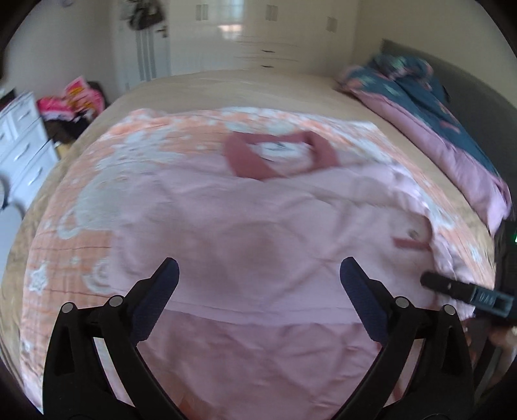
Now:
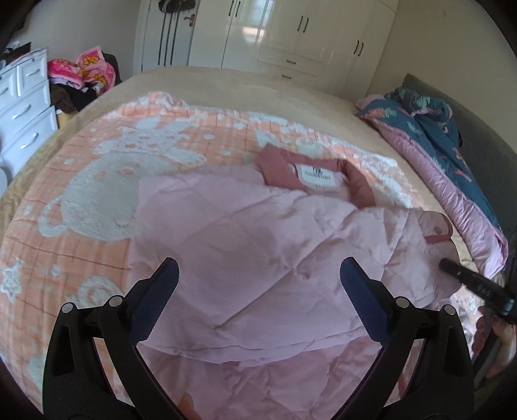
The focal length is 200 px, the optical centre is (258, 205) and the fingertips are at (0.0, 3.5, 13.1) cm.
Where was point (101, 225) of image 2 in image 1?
[107, 220]
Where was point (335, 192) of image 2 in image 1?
[298, 160]
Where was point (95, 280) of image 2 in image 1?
[104, 260]
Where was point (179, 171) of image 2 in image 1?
[163, 169]
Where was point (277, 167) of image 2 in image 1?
[241, 149]
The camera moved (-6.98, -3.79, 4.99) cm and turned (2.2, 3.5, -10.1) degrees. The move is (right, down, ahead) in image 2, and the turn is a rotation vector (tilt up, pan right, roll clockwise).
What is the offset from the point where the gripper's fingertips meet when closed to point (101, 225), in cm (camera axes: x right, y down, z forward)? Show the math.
In image 1: (107, 220)
Lens distortion: too large to triangulate
Estimated depth ~ 20.1 cm
Right of the camera ~ -20.5 cm
Down from the camera ~ 2.6 cm
Offset = (right, down, depth) - fingertips = (-20.5, 2.6, 20.1) - (0.0, 3.5, 13.1) = (-20.5, -0.9, 7.0) cm
Between the fingers? no
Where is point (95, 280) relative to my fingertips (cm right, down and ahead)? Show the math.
In image 1: (104, 260)
Lens distortion: too large to triangulate
Estimated depth ~ 15.4 cm
Right of the camera ~ -18.2 cm
Down from the camera ~ 8.4 cm
Offset = (right, down, depth) - fingertips = (-18.2, 8.4, 15.4) - (0.0, 3.5, 13.1) = (-18.2, 4.9, 2.3) cm
Between the fingers? no
